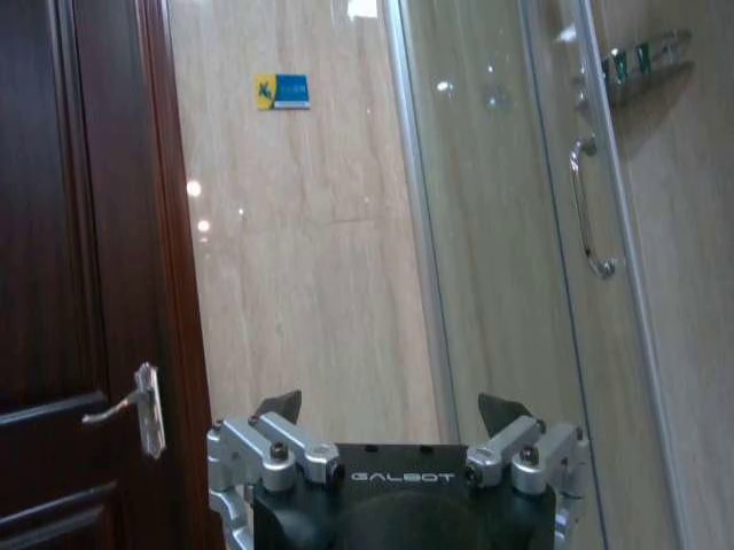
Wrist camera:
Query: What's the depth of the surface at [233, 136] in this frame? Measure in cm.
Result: 79.9
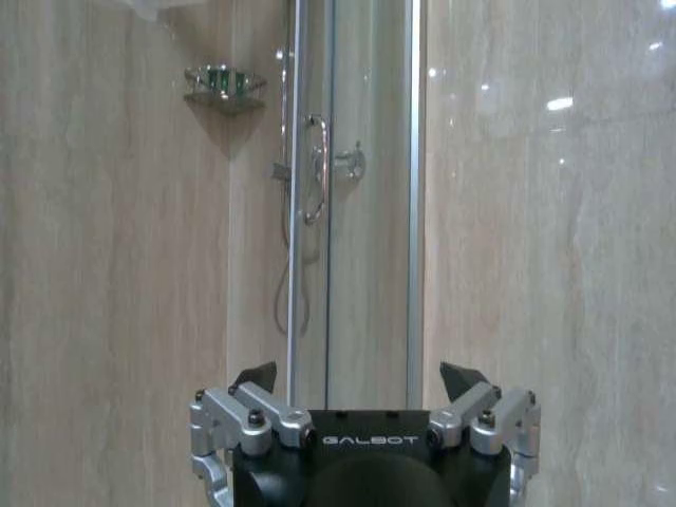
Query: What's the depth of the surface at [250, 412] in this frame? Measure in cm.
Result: 13.1
